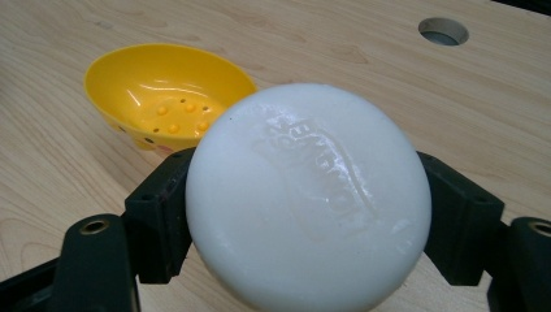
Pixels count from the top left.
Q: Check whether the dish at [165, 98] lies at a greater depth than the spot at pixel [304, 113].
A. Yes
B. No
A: A
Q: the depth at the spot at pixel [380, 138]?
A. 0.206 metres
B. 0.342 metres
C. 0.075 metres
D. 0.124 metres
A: C
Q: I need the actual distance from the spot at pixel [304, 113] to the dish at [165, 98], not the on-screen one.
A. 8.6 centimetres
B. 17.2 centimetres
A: B
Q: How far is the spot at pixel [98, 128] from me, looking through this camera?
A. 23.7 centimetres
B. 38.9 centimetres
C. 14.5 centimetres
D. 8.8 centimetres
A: A
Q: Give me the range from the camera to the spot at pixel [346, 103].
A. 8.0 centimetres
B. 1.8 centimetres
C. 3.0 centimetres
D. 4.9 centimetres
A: A
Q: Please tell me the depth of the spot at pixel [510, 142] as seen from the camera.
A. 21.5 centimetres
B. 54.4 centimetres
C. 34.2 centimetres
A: A
